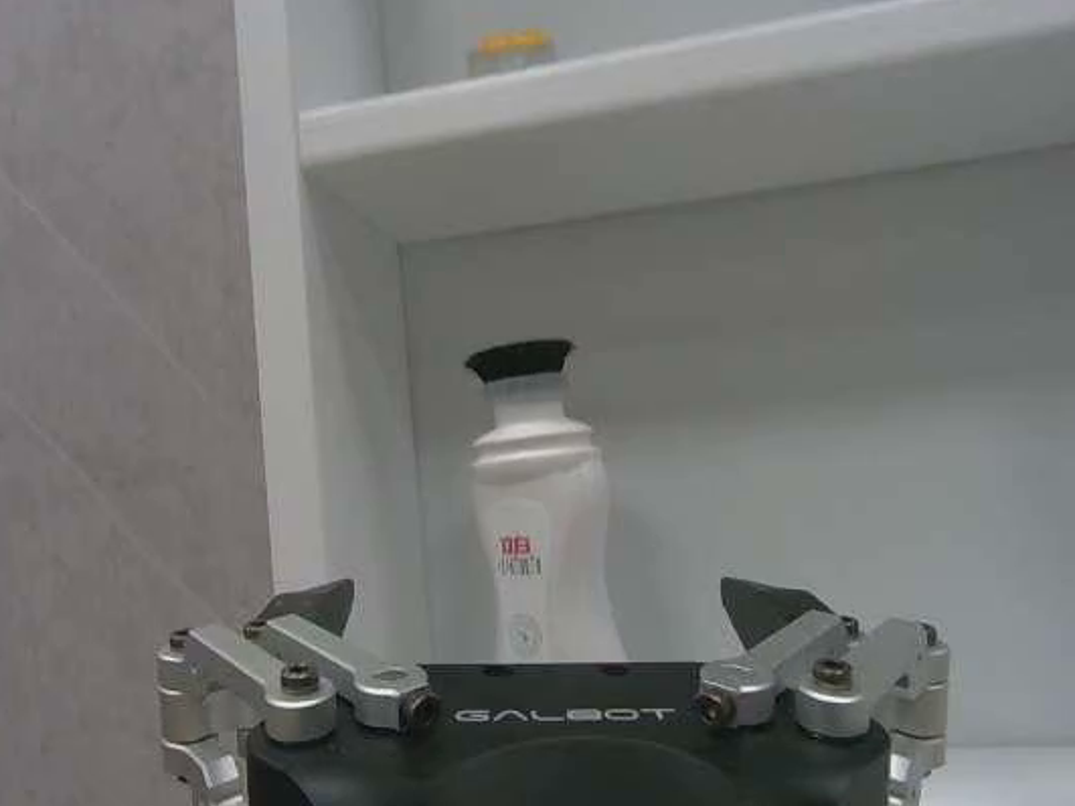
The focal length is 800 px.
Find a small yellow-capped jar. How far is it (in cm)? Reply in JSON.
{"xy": [509, 53], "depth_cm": 28.7}
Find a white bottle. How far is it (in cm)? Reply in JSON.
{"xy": [545, 513], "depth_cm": 23.2}
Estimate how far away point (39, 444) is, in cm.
36.8
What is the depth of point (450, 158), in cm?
24.9
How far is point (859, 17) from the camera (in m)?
0.212
